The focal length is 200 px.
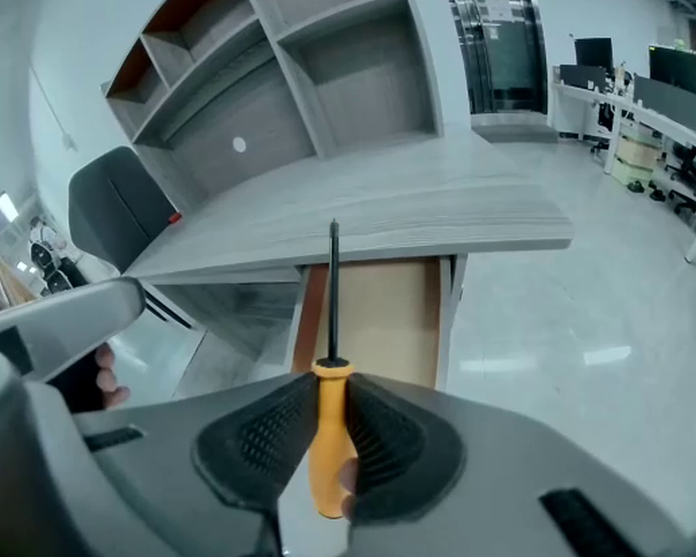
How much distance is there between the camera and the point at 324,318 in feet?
1.030

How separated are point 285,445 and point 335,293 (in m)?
0.083

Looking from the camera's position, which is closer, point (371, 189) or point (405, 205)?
point (405, 205)

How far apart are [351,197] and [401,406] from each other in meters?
0.235

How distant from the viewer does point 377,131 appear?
0.444 m

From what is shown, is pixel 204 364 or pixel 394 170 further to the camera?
pixel 204 364

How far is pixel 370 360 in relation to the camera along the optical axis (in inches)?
10.73

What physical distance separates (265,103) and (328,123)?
196 millimetres

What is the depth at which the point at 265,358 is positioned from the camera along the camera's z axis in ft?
3.134

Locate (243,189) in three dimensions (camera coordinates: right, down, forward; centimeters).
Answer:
(-30.1, -25.9, 51.8)

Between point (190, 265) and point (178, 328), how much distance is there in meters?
0.930

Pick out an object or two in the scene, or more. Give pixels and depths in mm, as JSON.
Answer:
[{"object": "open drawer", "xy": [381, 321], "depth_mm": 287}]

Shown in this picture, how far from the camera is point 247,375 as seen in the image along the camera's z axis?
0.913m

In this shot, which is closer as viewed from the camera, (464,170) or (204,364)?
(464,170)

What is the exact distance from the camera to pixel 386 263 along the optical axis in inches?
12.32

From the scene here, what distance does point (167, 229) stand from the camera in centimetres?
60.0

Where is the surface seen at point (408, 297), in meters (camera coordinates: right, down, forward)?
(0.086, 0.027, 0.286)

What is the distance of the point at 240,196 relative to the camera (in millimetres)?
469
